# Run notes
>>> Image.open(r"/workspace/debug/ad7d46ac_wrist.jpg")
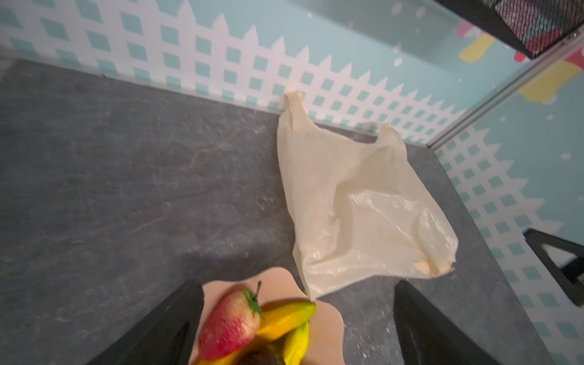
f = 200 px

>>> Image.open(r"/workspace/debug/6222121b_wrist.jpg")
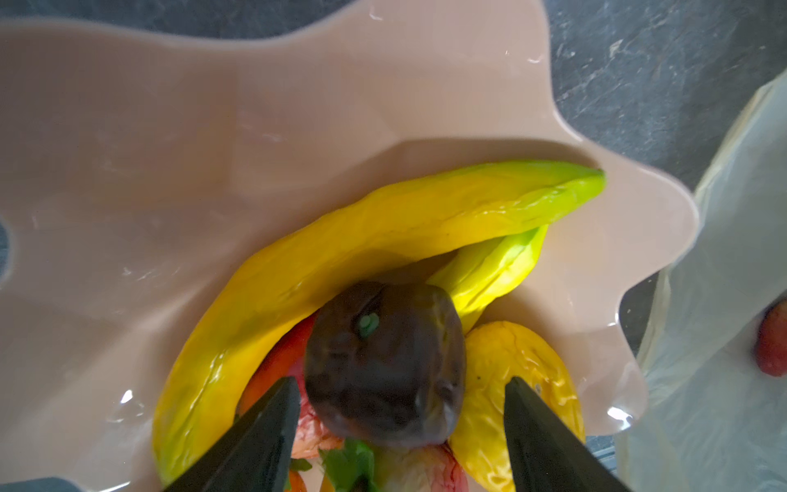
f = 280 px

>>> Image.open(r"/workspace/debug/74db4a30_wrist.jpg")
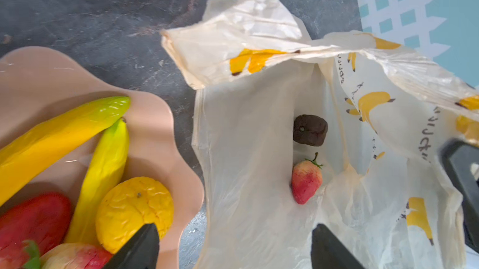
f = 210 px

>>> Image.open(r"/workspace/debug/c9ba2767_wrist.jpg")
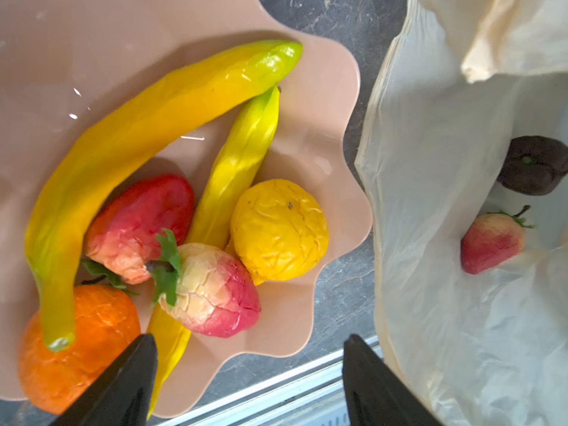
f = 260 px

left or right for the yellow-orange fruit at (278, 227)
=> right
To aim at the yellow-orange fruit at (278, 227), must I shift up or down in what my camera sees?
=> up
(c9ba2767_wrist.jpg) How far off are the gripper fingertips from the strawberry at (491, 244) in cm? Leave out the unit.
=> 33.1
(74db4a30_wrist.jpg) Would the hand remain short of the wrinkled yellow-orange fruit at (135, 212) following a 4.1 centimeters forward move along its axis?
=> yes
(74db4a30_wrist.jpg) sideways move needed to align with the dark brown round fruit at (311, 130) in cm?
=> 14.4 right
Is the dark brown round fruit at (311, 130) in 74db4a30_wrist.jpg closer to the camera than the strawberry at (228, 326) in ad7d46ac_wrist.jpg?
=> no
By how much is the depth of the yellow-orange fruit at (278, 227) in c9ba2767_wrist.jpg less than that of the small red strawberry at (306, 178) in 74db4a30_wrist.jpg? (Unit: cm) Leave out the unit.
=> 21.3
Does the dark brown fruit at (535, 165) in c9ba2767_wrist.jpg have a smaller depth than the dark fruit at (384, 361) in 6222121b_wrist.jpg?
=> no
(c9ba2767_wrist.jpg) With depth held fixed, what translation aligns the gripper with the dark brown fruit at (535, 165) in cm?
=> 31.7 right, 0.0 up
